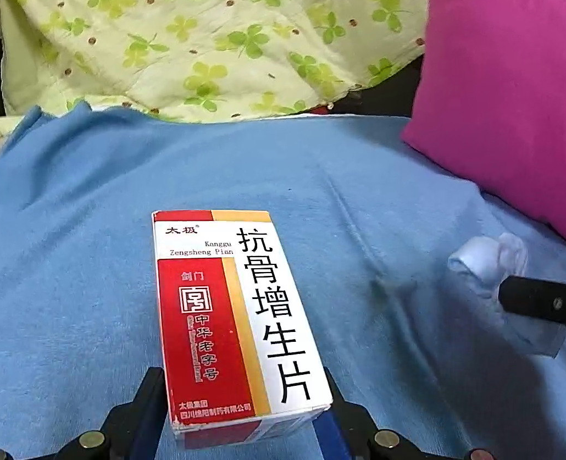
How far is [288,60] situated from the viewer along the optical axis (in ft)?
2.434

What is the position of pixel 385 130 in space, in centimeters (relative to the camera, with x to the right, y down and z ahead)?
(19.2, -18.8, 59.1)

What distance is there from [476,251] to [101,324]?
0.251m

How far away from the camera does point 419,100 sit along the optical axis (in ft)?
1.464

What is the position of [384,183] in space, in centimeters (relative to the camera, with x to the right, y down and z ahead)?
(12.0, -5.7, 38.5)

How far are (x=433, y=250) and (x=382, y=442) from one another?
0.235m

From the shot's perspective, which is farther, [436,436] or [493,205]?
[493,205]

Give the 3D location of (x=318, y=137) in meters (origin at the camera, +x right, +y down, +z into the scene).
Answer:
(0.060, -0.149, 0.530)

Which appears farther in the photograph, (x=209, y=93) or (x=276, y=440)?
(x=209, y=93)

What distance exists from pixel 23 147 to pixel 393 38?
0.726m

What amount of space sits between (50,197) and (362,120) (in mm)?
572

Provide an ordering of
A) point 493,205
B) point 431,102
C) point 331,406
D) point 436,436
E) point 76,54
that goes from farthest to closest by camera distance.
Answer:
point 76,54 > point 431,102 > point 493,205 > point 436,436 > point 331,406

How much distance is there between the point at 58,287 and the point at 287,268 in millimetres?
239

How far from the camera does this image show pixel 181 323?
0.090 metres

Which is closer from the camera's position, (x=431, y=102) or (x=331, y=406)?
(x=331, y=406)

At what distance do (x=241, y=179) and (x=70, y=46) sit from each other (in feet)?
1.947

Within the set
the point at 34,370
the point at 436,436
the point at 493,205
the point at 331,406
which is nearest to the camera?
the point at 331,406

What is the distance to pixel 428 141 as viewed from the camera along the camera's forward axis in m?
0.455

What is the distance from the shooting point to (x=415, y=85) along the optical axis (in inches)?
26.62

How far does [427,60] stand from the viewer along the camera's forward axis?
409 mm

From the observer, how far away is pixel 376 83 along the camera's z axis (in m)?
0.741

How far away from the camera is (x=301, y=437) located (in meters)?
0.153

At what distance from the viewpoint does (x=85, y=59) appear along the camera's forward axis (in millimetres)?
602
